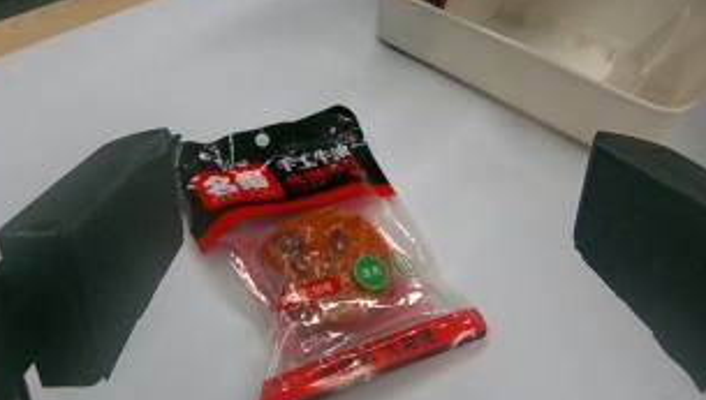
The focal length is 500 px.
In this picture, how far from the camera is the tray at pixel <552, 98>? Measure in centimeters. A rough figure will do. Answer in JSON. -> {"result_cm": 32}
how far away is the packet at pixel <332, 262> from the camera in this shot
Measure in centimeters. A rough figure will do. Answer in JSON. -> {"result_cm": 23}
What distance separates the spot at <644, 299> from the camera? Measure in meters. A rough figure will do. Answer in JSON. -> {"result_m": 0.08}
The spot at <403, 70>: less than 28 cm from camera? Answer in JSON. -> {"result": false}
